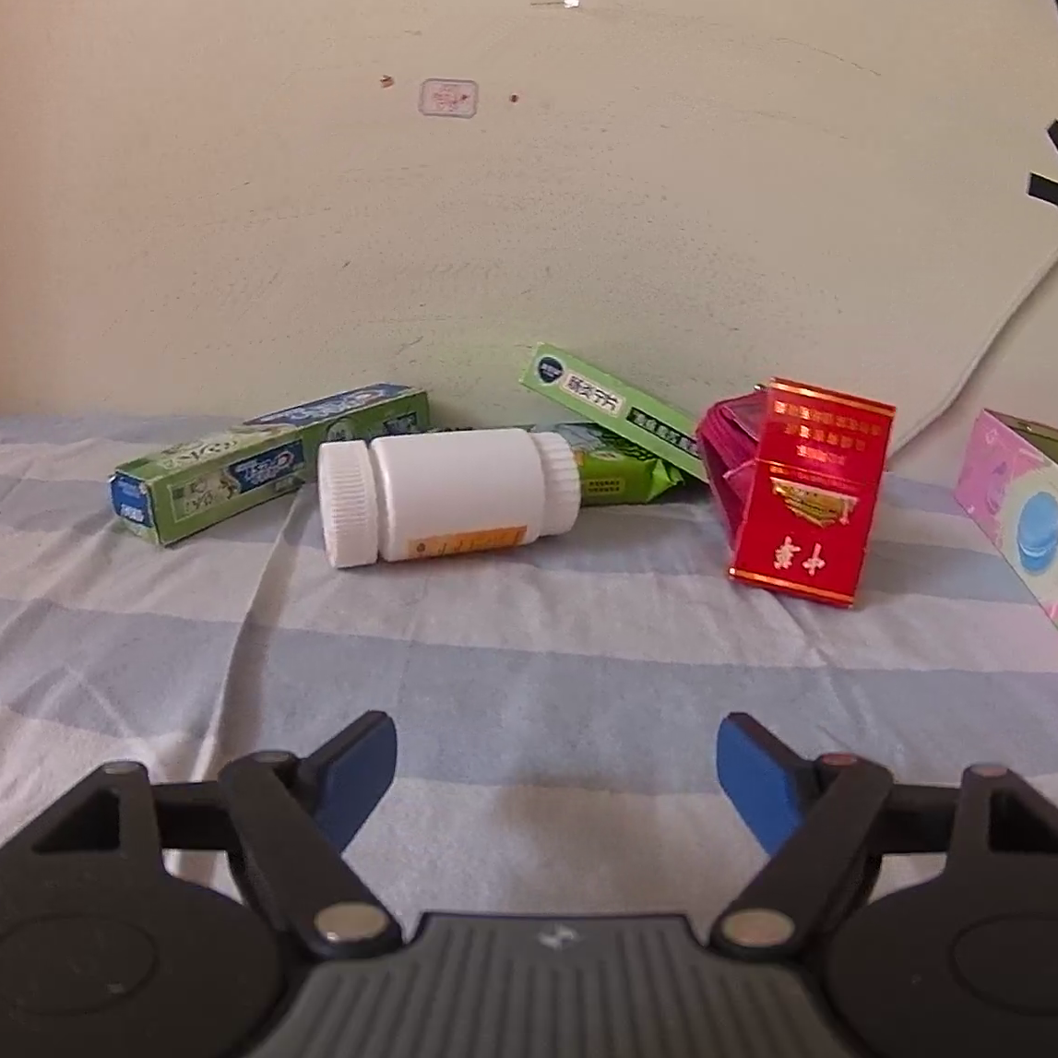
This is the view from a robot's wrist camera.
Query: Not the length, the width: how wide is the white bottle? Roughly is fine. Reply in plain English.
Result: I'd put it at 48 mm.
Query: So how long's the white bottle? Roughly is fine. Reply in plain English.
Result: 105 mm or so.
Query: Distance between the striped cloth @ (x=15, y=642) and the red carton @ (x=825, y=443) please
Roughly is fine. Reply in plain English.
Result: They're about 330 mm apart.
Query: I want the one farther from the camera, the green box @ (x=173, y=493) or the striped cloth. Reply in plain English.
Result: The green box, by depth.
